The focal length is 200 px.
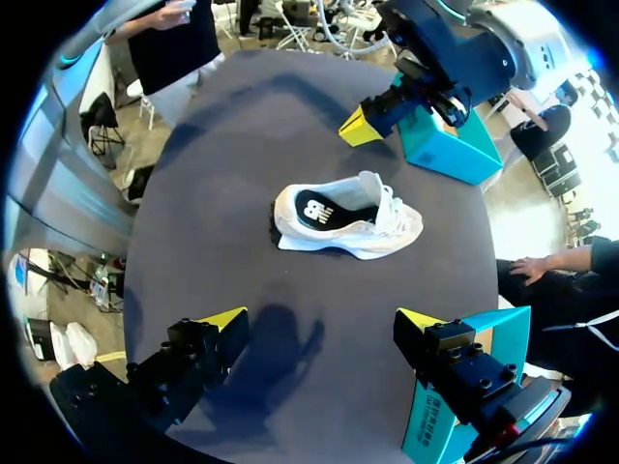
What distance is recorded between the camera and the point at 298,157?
1.382 ft

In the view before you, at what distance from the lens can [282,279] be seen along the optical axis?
34.6 cm

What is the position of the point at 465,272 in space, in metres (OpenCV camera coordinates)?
(0.370, 0.089, 0.429)

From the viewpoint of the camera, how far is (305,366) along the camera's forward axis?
1.013ft

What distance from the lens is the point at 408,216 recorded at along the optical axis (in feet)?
1.158

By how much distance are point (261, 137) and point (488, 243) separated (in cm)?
70.7

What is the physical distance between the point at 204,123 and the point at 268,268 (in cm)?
41.9

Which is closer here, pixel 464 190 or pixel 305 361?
pixel 305 361

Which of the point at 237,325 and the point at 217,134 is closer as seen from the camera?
the point at 237,325

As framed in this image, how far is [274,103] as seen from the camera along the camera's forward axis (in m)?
0.461

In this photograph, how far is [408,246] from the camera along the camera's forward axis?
0.413m

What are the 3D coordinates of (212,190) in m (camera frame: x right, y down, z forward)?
(-0.226, -0.095, 0.364)

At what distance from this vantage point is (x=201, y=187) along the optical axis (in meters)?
0.361

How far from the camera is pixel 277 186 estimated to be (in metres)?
0.392

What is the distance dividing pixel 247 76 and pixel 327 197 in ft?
1.841

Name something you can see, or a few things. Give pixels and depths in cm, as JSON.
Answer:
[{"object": "black insole", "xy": [316, 209], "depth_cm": 31.1}, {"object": "shoe", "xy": [343, 215], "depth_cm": 35.4}]

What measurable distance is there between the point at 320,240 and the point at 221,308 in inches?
8.39

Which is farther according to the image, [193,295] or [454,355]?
[193,295]
